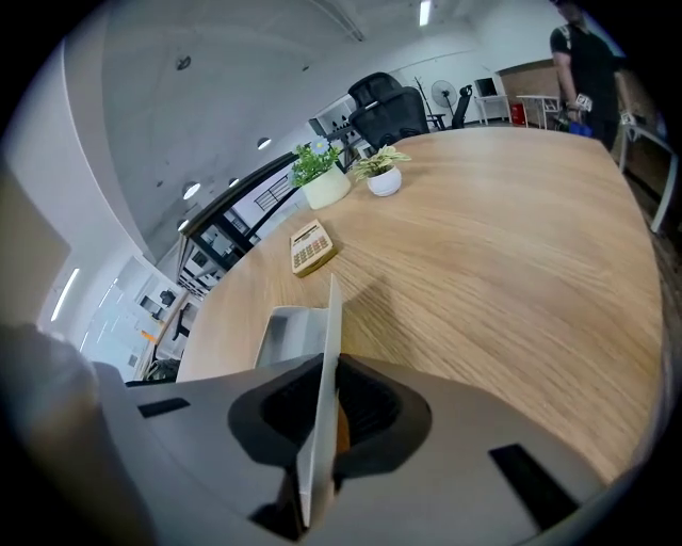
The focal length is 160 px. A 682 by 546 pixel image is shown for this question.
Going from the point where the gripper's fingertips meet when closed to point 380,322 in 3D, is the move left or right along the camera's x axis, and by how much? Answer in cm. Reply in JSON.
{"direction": "right", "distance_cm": 4.3}

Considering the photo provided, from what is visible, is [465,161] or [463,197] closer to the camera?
[463,197]

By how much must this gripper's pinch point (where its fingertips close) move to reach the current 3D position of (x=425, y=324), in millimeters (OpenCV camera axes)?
(72, -17, 1)

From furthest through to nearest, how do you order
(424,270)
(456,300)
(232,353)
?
(232,353)
(424,270)
(456,300)

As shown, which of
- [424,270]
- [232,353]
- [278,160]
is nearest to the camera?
[424,270]

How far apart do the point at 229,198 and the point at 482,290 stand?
36.59 inches

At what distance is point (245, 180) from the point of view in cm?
73.0

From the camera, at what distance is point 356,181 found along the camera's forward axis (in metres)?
0.444

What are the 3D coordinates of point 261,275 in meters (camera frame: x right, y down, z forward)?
(-0.169, 0.000, 0.338)

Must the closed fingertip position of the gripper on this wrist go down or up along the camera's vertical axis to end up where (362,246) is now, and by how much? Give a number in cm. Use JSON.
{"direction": "up", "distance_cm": 9.1}

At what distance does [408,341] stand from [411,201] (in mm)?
211

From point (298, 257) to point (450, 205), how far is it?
0.231 meters

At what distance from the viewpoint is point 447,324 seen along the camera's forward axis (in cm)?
9.9

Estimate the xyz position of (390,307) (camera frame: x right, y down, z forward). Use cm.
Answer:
(4.5, 2.8, 13.3)

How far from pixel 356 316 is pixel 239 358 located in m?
0.183

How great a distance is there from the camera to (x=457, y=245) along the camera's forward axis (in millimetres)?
133

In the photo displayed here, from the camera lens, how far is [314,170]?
1.154 ft

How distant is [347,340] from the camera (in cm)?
13.3

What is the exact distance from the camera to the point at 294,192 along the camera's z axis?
1.028 metres

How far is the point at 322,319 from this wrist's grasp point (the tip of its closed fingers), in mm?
48

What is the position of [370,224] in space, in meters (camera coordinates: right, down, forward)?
(0.050, -0.079, 0.239)

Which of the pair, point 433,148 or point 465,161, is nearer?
point 465,161

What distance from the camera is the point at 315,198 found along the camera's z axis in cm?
40.8

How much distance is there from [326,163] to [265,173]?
2.321 ft

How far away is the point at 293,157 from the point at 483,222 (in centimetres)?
126.7

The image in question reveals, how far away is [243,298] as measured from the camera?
0.315 m

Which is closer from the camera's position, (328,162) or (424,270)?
(424,270)
